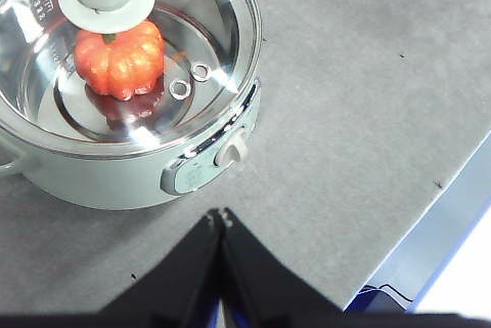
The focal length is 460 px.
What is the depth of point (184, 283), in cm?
8.9
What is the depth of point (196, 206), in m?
0.455
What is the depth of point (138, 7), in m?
0.345
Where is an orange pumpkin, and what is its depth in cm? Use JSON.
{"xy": [120, 65], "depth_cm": 40.6}
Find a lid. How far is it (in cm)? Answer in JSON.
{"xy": [105, 31], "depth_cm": 33.7}
